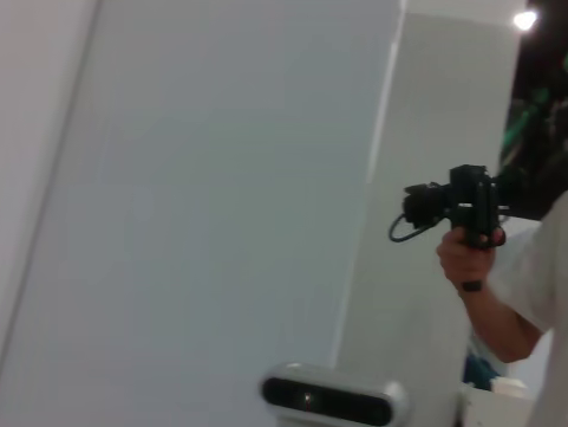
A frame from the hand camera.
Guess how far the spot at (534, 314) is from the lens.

Approx. 1.14 metres.

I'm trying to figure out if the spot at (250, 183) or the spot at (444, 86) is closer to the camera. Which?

The spot at (250, 183).

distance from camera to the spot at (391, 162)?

Approx. 1.76 metres.

